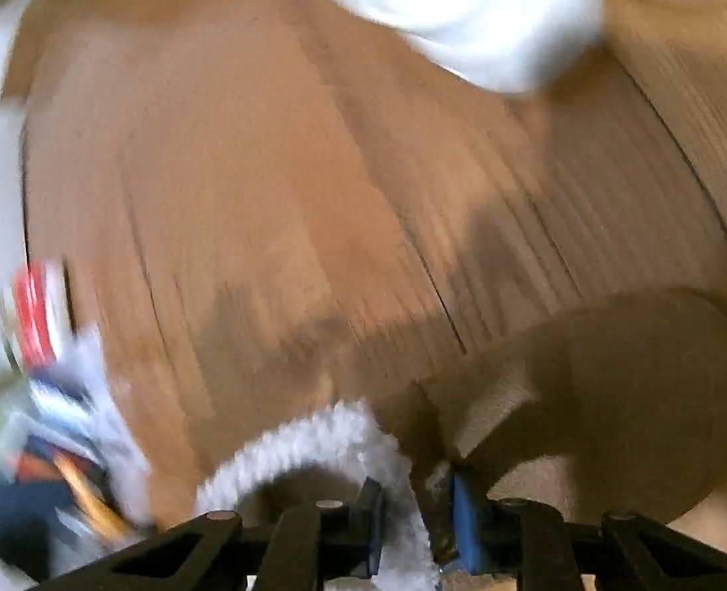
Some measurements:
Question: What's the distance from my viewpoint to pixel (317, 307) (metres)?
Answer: I'd say 0.321 metres.

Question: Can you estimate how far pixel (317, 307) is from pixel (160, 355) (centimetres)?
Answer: About 27.1 centimetres.

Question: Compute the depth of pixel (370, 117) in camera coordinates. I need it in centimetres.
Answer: That's 27.9 centimetres.

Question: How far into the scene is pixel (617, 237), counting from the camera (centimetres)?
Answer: It's about 18.8 centimetres away.

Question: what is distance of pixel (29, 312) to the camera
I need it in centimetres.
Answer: 78.9 centimetres from the camera.

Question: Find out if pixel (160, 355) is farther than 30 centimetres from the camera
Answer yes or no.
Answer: yes

